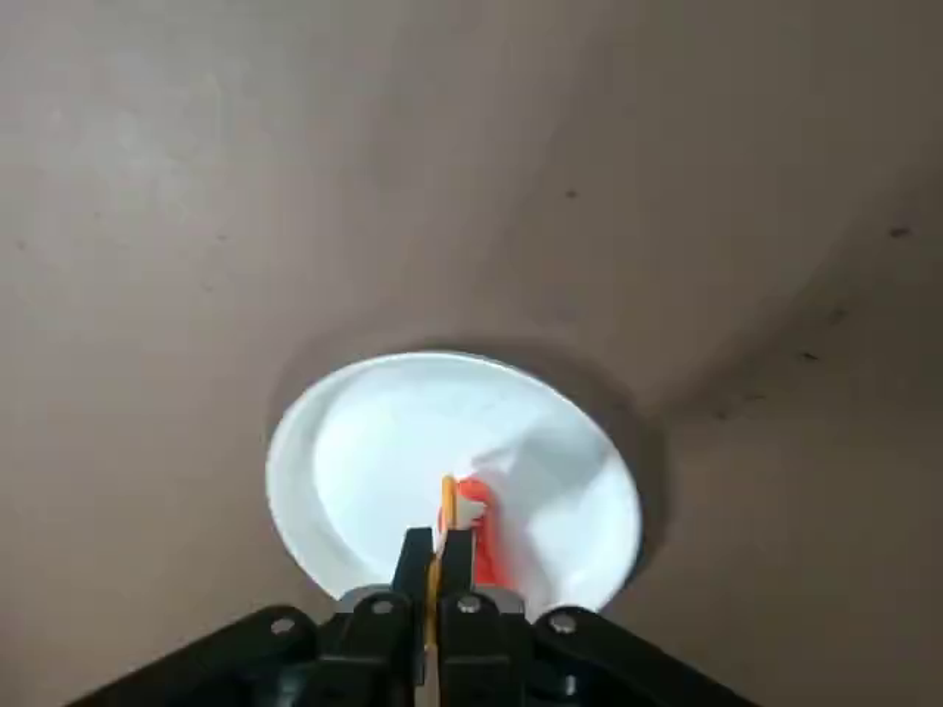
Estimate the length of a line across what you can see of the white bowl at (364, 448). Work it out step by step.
Actual size ≈ 18.2 cm
Edge pixels: (267, 461), (639, 501)
Apparent size = √((639 − 267)² + (501 − 461)²) = 374 px
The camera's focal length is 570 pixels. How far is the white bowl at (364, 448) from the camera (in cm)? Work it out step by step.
Distance from the camera = focal length × actual size ÷ apparent size = 570 × 18.2 ÷ 374 = 27.7 cm
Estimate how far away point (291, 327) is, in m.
0.271
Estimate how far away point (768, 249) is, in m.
0.222
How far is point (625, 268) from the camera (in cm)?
23.4
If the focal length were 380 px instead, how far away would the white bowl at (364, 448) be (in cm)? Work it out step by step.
Distance from the camera = focal length × actual size ÷ apparent size = 380 × 18.2 ÷ 374 = 18.5 cm
